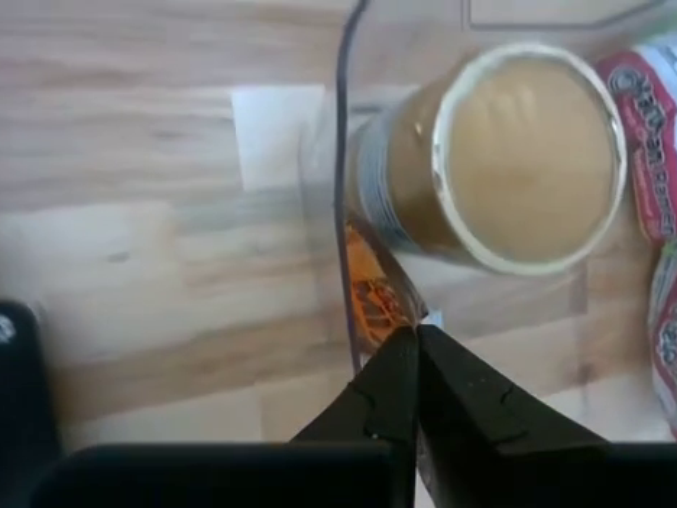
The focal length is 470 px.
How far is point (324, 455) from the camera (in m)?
0.035
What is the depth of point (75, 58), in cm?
17.9
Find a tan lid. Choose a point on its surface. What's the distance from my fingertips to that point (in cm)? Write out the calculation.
Where the fingertips would meet: at (420, 347), depth ≈ 11.0 cm
Tan lid: at (527, 132), depth ≈ 10.7 cm
Ahead = object depth - fingertip depth = 10.7 - 11.0 = -0.3 cm
Right of the fingertips ≈ 2.4 cm
Down from the fingertips ≈ -4.9 cm
Distance = √(ahead² + right² + down²) = √((-0.3)² + 2.4² + (-4.9)²) = 5.5 cm
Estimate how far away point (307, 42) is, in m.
0.207
